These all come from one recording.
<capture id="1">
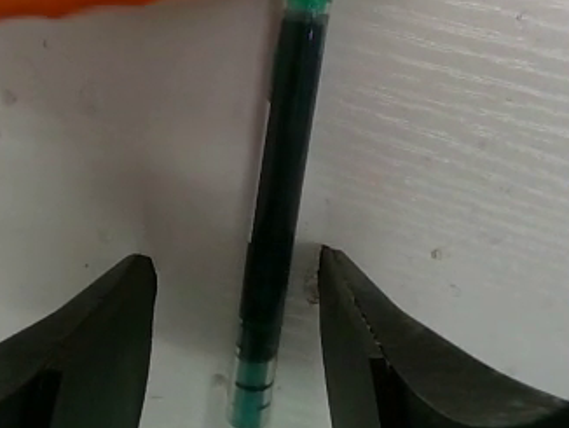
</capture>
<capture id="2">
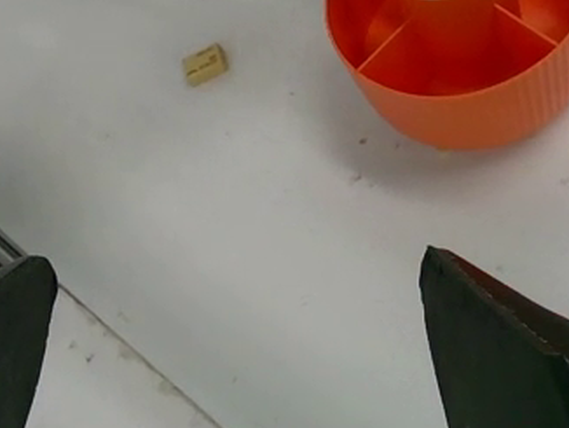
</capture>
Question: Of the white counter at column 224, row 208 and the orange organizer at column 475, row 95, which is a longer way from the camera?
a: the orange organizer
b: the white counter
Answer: b

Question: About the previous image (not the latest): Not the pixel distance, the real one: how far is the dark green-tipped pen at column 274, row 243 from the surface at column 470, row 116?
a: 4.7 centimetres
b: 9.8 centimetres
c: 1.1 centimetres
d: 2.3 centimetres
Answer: a

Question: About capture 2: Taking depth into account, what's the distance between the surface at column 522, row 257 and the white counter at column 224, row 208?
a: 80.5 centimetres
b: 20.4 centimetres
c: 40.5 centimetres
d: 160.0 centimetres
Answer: b

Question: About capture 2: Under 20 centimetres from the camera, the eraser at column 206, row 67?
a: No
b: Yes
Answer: a

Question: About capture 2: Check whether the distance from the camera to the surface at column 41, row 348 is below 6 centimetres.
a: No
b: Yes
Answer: a

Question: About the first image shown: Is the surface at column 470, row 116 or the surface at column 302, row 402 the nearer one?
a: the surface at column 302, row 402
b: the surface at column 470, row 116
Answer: b

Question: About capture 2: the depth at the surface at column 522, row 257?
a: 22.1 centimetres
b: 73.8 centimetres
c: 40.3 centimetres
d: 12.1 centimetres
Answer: c

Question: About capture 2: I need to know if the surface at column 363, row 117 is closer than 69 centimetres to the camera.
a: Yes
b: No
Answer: a

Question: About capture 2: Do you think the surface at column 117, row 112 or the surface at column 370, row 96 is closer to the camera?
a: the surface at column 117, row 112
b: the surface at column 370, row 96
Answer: b

